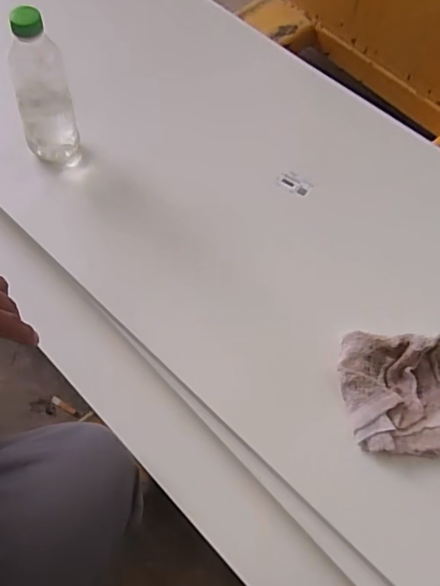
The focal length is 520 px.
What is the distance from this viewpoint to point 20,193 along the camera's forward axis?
2.644ft

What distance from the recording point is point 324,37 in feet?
3.94

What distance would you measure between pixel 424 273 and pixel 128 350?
0.56 meters

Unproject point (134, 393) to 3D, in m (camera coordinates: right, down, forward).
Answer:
(-0.119, 0.139, 0.686)

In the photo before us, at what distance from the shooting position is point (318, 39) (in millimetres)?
1210

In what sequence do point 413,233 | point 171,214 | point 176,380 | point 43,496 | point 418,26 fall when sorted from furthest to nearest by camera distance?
point 418,26 > point 413,233 > point 171,214 > point 176,380 > point 43,496

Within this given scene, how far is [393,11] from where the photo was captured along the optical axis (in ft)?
3.56

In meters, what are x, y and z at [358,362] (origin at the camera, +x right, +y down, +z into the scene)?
(0.173, 0.093, 0.674)

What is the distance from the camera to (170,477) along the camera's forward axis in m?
0.67

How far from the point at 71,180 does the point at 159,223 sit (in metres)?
0.16

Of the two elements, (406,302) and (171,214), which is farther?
(406,302)

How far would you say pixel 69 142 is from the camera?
2.743ft

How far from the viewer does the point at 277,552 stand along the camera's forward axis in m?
0.63

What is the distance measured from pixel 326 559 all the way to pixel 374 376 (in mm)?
234

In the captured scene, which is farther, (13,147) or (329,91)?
(329,91)

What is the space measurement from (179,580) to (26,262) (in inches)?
20.12

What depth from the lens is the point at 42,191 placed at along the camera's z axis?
0.81 meters

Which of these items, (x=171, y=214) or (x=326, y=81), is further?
(x=326, y=81)

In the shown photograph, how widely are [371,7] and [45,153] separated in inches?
28.51

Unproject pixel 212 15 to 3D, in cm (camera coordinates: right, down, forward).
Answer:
(-2.5, -59.7, 119.7)

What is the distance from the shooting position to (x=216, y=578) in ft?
2.27

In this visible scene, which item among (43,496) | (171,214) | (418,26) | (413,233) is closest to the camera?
(43,496)

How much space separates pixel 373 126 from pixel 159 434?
0.64 m
